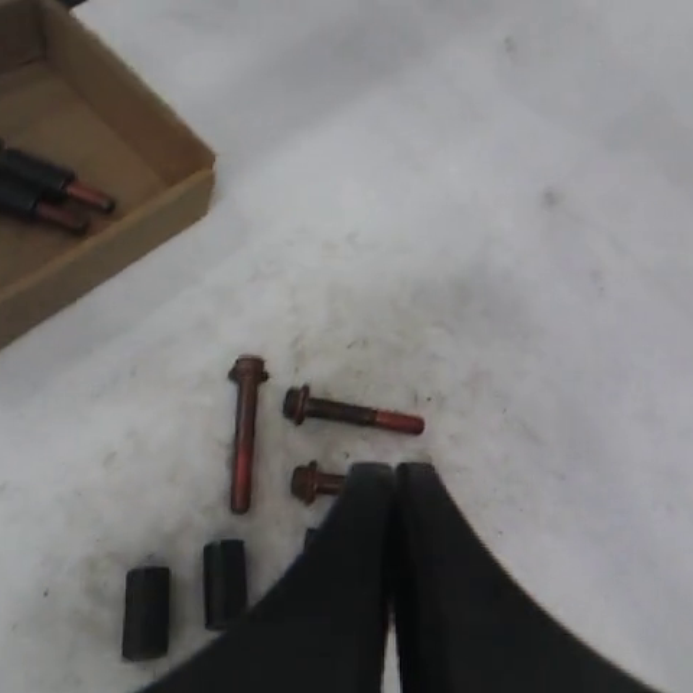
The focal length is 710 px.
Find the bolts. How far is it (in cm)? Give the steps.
Pixel: (247, 432)
Endpoints: (248, 355), (248, 510)
Size in pixels = 510 − 355 = 155 px
Actual size ≈ 7.3 cm
Distance = focal length × actual size ÷ size in pixels = 710 × 7.3 ÷ 155 = 33.4 cm
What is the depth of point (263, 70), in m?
0.468
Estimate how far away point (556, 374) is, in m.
0.411
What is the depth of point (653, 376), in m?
0.427
